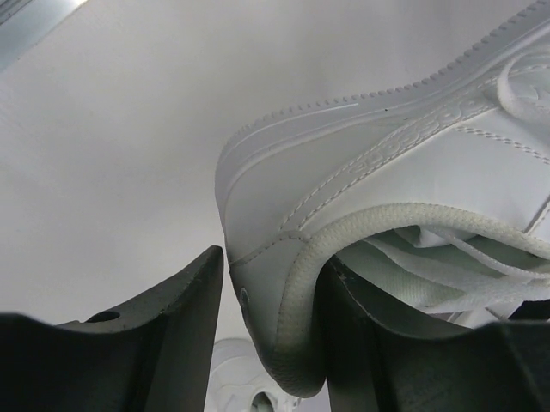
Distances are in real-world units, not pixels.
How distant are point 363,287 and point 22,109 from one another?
11.44 inches

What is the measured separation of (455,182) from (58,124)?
0.297m

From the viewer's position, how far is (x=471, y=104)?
11.4 centimetres

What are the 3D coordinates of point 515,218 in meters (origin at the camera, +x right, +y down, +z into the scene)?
(0.070, 0.003, 0.097)

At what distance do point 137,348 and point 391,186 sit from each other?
0.082m

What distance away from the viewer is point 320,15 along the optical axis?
356mm

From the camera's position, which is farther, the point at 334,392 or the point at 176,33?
the point at 176,33

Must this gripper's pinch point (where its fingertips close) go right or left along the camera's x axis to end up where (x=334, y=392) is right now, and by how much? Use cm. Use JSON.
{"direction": "right", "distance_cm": 2.1}

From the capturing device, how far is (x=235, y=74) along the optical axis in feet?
1.101

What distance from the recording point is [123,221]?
34.3cm

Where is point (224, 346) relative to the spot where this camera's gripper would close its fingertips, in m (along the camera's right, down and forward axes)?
(-0.074, 0.193, 0.371)

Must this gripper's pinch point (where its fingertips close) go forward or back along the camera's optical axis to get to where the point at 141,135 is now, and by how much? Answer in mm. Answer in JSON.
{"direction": "forward", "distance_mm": 165}

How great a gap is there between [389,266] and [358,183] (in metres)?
0.052

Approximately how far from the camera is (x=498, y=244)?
0.352ft

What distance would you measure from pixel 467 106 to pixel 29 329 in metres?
0.129

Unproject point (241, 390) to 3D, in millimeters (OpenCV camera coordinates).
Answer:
(-47, 256, 469)

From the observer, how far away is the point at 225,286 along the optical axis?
46.8cm

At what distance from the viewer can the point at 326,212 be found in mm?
104

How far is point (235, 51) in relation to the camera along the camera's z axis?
1.069ft

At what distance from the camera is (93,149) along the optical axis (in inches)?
11.71

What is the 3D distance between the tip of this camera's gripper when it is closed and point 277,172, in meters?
0.041

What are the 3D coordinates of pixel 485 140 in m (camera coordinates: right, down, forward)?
(0.067, -0.022, 0.105)

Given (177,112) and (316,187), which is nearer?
(316,187)

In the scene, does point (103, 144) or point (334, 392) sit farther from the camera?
point (103, 144)

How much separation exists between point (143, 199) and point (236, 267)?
25.6 cm

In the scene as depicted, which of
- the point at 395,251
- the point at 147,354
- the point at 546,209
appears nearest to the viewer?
the point at 147,354

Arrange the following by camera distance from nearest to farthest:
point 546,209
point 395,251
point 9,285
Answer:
1. point 546,209
2. point 395,251
3. point 9,285
